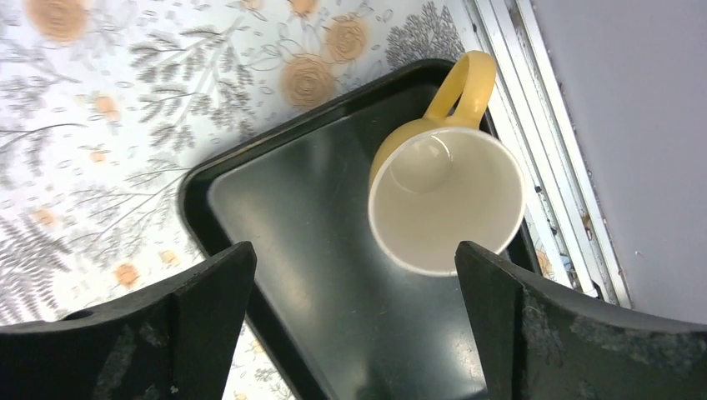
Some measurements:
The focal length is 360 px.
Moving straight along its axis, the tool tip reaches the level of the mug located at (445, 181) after 10 centimetres.
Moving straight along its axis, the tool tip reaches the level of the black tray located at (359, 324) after 5 centimetres.
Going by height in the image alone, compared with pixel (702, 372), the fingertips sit higher.
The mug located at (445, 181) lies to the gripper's right.
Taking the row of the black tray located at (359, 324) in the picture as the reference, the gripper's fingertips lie above it.
